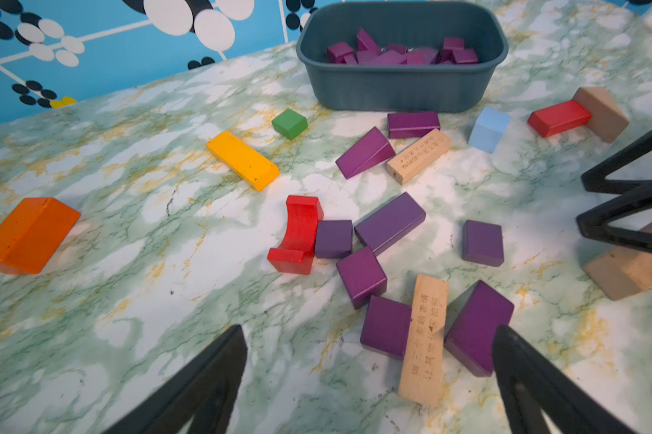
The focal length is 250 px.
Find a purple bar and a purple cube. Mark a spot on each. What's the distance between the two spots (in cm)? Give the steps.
Purple bar: pixel (394, 220), depth ≈ 22.8 cm
Purple cube: pixel (384, 334), depth ≈ 16.6 cm
Offset in the image plane ≈ 6.6 cm
Depth offset = 22.8 - 16.6 = 6.2 cm
Straight-line distance = √(offset in the image plane² + depth offset²) = √(6.6² + 6.2²) = 9.1 cm
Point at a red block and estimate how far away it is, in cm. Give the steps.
Location: (562, 117)
Edge pixels: (532, 127), (585, 109)
Apparent span = √((585 - 532)² + (127 - 109)²) = 56 px
Physical span ≈ 6.3 cm
Depth = focal length · physical span / apparent span = 250 · 6.3 / 56 = 28.1 cm
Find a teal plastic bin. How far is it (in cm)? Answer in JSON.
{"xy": [415, 24], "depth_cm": 37.3}
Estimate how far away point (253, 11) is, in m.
0.406
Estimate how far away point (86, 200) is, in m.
0.269
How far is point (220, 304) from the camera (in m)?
0.206
